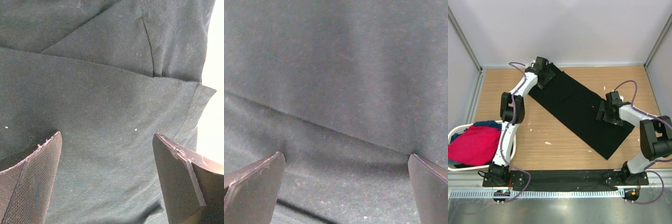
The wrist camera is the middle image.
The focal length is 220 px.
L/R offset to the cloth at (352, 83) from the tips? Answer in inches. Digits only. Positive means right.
0.2

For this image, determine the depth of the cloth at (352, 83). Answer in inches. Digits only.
4.8

